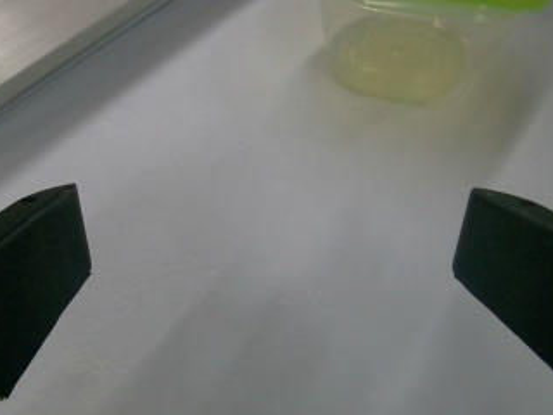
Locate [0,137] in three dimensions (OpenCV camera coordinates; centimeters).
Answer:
(-14.0, -3.6, 17.8)

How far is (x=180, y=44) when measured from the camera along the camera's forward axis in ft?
0.706

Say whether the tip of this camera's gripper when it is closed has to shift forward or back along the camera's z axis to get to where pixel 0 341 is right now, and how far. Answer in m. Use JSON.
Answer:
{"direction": "back", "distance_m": 0.052}

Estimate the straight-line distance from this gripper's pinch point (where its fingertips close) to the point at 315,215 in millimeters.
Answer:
49

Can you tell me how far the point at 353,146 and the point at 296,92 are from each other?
0.144ft

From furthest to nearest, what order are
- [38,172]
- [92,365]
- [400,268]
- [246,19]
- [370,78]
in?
1. [246,19]
2. [370,78]
3. [38,172]
4. [400,268]
5. [92,365]

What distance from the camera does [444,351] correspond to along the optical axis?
0.431 feet

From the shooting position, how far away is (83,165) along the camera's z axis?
0.559 feet

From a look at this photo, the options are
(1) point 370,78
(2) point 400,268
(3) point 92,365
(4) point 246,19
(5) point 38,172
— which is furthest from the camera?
(4) point 246,19

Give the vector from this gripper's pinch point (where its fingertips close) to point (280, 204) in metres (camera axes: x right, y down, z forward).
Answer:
(0.001, -0.003, 0.049)

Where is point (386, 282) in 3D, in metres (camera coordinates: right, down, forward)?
(0.041, 0.028, 0.144)

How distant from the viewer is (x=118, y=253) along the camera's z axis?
0.148m

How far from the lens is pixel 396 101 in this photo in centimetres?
19.2

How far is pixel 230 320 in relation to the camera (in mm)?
135

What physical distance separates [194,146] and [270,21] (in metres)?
0.102

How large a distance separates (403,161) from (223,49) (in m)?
0.118

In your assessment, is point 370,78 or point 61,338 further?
point 370,78

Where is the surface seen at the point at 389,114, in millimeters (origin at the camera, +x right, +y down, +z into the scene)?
(55, -45, 187)

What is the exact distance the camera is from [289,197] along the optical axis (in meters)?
0.163

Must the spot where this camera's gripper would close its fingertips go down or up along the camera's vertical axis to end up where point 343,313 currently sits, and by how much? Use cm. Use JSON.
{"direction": "down", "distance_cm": 3.6}

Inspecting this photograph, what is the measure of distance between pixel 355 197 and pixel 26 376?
141mm

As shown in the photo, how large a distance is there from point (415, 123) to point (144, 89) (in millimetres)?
140

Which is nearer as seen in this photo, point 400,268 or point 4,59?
point 400,268

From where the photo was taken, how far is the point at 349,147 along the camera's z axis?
0.580 feet

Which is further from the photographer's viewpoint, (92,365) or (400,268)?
(400,268)

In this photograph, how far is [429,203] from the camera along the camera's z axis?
0.531ft

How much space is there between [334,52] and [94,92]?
13.4 centimetres
